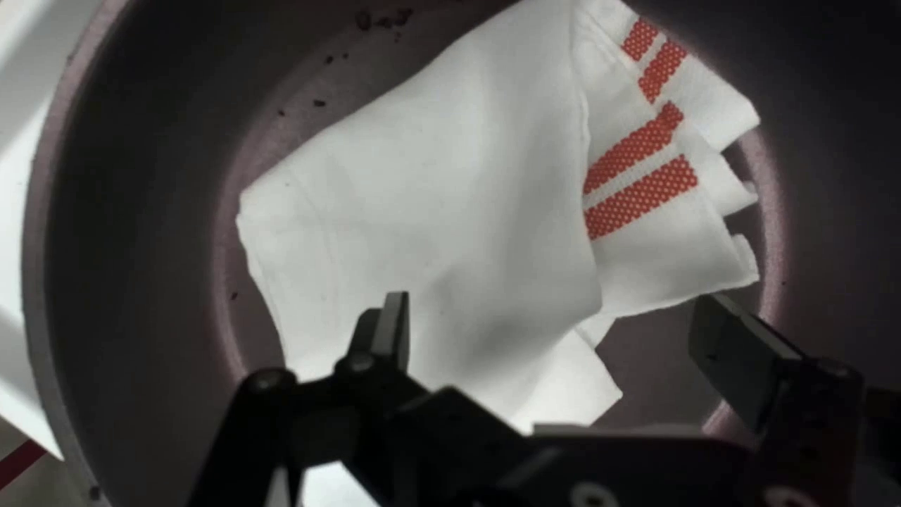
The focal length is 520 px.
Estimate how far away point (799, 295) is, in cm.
21.9
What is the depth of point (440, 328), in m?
0.20
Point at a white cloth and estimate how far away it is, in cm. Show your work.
Location: (433, 201)
Endpoints: (413, 77), (592, 345)
Span in pixels = √((592 − 413)² + (345 − 77)²) = 322 px
Real span ≈ 13.3 cm
Distance from the camera = focal length × real span / span in pixels = 520 × 13.3 / 322 = 21.5 cm
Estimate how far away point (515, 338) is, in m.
0.19
